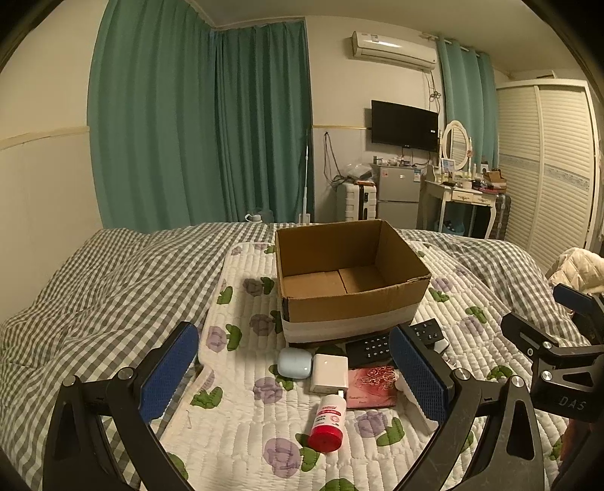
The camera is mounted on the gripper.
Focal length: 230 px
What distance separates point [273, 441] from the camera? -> 192 mm.
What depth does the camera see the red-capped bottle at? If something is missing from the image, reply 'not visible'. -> 199 mm.
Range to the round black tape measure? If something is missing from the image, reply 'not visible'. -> not visible
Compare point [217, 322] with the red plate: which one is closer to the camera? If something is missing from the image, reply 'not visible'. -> not visible
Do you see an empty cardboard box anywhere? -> Yep.
